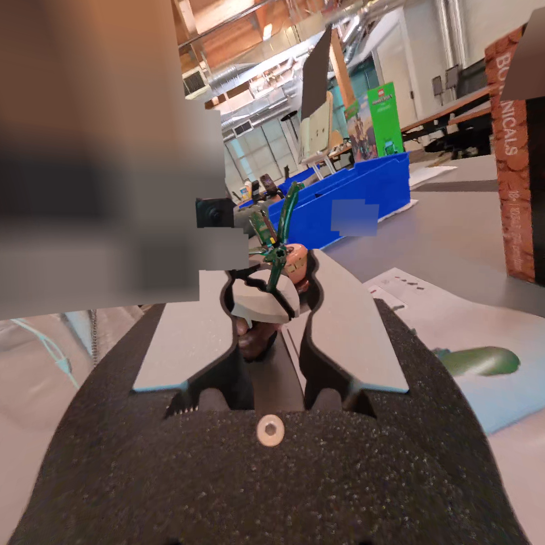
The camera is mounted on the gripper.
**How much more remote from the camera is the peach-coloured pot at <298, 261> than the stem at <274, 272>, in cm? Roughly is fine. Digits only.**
16

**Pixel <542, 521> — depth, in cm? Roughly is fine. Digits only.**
10

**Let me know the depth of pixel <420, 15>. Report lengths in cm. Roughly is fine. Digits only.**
406

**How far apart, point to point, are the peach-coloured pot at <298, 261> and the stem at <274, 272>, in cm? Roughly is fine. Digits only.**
17

